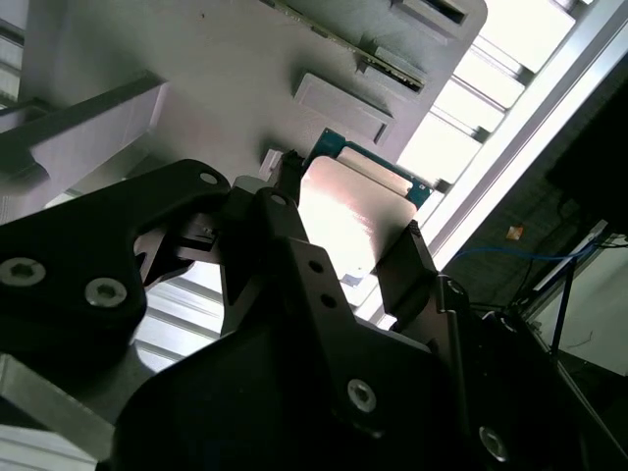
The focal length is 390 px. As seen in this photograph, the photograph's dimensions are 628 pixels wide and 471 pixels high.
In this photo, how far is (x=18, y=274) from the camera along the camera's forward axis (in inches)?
2.48

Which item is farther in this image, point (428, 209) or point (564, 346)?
point (564, 346)

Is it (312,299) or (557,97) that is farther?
(557,97)

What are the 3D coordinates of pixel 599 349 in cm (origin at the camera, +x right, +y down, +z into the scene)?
(96.7, 39.6, 129.8)

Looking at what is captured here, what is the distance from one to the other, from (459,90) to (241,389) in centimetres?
22.0

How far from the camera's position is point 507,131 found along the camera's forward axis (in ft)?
0.785

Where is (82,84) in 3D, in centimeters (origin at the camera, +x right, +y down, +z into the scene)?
(-13.1, -8.4, 21.9)

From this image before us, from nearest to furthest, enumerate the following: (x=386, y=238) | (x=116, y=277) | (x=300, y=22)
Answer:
(x=116, y=277)
(x=386, y=238)
(x=300, y=22)

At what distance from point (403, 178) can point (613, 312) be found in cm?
141.4

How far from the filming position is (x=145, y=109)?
8.16 inches

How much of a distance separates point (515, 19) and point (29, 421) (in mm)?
260

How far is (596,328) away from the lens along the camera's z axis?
124.0 cm

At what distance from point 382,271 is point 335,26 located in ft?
0.447

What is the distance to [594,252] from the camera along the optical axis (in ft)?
3.545

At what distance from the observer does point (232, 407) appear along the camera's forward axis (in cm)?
6.1

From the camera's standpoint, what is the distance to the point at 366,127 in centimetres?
22.5

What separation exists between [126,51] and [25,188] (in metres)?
0.138

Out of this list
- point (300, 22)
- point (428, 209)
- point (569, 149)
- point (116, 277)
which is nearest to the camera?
point (116, 277)

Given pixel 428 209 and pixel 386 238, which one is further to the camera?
pixel 428 209

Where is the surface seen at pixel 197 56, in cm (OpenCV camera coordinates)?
(-6.3, -9.7, 21.3)

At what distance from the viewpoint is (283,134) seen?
0.235 meters

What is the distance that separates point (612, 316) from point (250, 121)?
4.681 ft

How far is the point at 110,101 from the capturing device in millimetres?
168
